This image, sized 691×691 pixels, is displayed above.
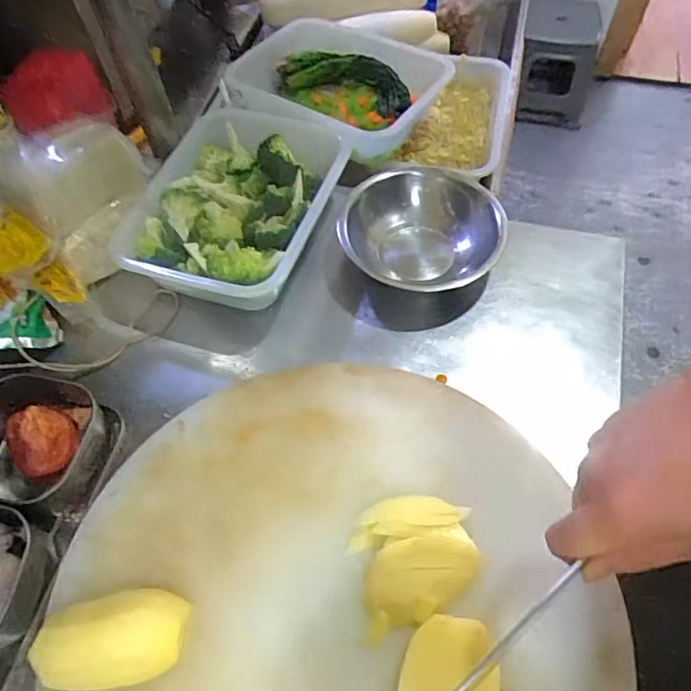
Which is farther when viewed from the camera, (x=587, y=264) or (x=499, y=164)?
(x=499, y=164)

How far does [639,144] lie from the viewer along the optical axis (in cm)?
172.0

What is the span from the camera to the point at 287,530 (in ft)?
1.491

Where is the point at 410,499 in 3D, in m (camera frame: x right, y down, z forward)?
(0.052, 0.122, 0.463)

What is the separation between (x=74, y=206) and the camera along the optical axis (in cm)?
55.9

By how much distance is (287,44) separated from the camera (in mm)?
756

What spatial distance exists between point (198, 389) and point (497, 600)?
31.8cm

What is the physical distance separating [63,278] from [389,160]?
0.393 meters

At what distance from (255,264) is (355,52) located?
380 millimetres

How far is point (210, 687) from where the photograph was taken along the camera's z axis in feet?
1.292

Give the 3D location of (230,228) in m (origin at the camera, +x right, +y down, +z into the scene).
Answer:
(-0.117, -0.119, 0.593)

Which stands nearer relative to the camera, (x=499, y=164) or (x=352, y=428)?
(x=352, y=428)

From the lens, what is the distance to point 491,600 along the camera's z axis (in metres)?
0.412

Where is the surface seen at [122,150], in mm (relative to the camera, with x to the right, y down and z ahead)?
(-214, -187, 559)

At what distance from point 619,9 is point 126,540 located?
1.965 metres

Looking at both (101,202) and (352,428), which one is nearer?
(352,428)

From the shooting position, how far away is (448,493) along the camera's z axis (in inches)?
18.15

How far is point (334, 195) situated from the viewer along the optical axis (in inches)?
23.61

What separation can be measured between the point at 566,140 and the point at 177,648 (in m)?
1.733

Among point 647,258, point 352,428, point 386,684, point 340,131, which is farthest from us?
point 647,258

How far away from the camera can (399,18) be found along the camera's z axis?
2.582 ft

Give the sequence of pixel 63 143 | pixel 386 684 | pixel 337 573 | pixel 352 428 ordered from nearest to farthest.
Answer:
pixel 386 684 < pixel 337 573 < pixel 352 428 < pixel 63 143

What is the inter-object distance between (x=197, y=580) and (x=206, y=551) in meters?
0.022
